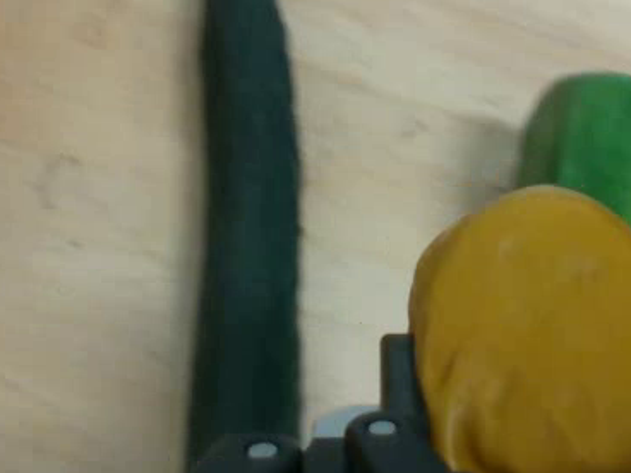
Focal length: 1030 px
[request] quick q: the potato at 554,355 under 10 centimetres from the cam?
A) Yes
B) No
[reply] B
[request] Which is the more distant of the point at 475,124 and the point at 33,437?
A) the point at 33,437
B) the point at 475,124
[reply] B
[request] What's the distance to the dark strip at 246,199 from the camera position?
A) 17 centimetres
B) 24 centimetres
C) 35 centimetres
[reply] C
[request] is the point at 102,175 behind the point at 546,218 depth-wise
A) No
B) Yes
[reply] B
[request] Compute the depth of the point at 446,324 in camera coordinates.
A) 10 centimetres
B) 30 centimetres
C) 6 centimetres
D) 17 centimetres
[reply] D
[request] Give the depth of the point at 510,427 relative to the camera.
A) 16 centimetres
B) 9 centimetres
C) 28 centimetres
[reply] A
